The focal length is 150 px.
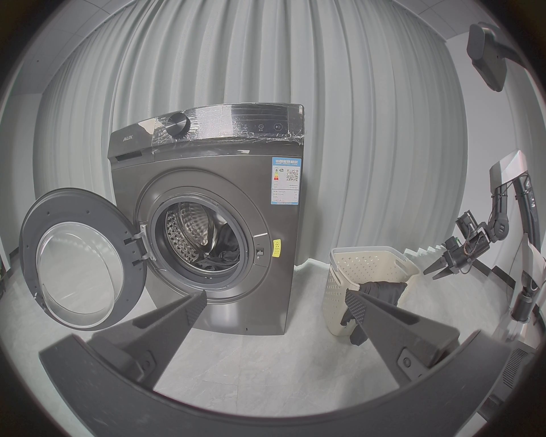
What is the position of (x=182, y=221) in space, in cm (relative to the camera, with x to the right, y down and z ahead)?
(-38.8, 1.4, 58.1)

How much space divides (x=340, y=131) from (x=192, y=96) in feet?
3.133

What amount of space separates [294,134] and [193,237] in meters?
0.643

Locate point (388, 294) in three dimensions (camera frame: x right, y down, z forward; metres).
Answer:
(0.415, 0.275, 0.406)

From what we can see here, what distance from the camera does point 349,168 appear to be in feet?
2.825

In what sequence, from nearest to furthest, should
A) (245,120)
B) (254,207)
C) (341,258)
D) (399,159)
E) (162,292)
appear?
(245,120), (254,207), (162,292), (341,258), (399,159)

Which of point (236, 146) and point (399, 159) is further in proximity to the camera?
point (399, 159)

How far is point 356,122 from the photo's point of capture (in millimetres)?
782

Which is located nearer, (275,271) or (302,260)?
(275,271)

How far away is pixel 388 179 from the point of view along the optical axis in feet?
2.866

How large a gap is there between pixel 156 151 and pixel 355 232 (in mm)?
1176

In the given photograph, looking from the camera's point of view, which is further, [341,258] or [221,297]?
[341,258]

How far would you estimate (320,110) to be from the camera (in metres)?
0.758

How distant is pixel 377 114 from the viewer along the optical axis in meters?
0.745

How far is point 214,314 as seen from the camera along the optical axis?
49.7 centimetres

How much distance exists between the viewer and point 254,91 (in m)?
0.707

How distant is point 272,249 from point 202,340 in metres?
0.570

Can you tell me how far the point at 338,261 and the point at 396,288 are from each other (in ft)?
0.983

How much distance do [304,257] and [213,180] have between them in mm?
917

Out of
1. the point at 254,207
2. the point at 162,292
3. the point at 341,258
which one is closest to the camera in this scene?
the point at 254,207

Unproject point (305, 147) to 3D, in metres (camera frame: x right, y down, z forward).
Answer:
(0.191, -0.411, 0.806)

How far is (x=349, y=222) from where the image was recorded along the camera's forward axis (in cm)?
100.1

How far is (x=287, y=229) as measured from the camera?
0.382 metres
